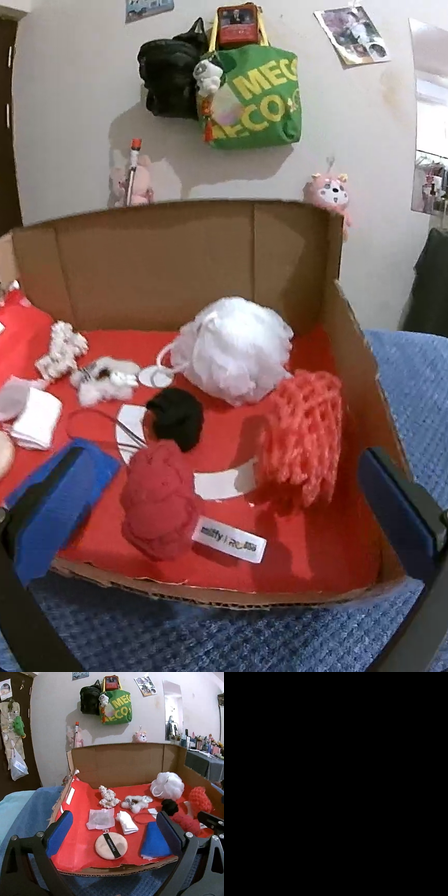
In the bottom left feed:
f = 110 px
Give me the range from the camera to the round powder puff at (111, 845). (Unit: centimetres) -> 15.4 cm
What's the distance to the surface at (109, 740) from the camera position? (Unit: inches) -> 44.4 in
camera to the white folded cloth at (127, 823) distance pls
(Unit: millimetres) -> 185 mm
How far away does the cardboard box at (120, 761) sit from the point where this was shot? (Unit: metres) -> 0.303 m
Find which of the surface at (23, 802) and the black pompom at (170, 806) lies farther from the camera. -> the surface at (23, 802)
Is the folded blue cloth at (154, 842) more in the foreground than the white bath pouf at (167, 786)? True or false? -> true
